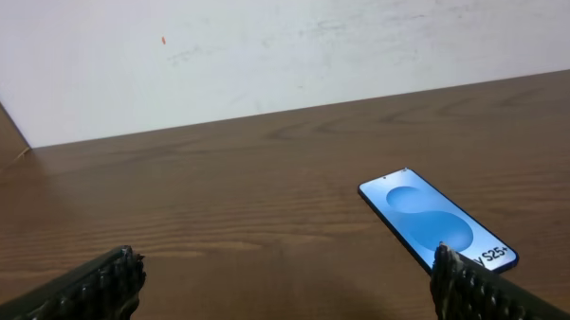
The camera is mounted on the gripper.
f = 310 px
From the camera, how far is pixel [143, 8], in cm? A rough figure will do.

52

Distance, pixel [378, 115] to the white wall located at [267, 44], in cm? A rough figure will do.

23

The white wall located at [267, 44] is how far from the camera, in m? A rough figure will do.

0.55

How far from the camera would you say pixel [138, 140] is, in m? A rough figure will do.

0.60

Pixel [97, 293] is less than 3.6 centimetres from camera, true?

No

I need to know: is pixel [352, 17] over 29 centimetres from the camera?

Yes

